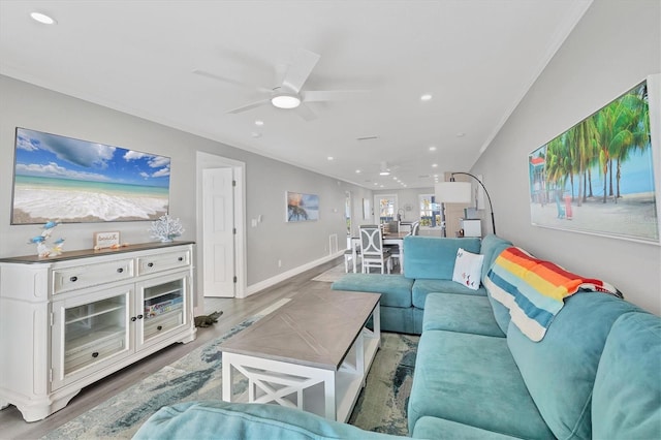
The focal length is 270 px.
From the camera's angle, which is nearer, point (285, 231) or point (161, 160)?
point (161, 160)

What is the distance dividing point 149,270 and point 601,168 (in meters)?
3.29

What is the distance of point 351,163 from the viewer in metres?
6.00

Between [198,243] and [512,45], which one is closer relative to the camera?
[512,45]

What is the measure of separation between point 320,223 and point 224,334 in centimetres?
442

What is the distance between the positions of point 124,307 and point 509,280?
9.78 ft

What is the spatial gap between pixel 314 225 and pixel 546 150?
5210mm

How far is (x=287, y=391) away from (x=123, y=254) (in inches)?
72.0

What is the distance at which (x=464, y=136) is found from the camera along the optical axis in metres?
4.11

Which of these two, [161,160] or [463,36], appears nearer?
[463,36]

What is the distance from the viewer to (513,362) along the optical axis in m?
1.43

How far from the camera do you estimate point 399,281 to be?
10.1ft

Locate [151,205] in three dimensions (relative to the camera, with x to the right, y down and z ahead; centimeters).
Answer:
(-192, -16, 294)

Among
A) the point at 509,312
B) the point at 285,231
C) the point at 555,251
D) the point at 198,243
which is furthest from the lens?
the point at 285,231

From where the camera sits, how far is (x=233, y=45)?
6.02 ft

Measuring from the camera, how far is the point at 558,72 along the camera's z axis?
74.2 inches

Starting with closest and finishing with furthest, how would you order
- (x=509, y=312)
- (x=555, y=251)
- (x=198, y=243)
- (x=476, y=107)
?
(x=509, y=312) < (x=555, y=251) < (x=476, y=107) < (x=198, y=243)

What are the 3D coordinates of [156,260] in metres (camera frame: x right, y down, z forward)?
(-1.64, 0.38, 2.58)

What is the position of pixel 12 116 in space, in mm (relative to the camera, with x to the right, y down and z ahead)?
(-2346, -767, 2021)

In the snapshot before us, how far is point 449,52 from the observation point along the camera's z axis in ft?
6.37

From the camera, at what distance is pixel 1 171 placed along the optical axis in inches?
77.0

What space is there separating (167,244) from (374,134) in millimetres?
2905

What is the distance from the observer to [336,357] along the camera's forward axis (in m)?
1.43
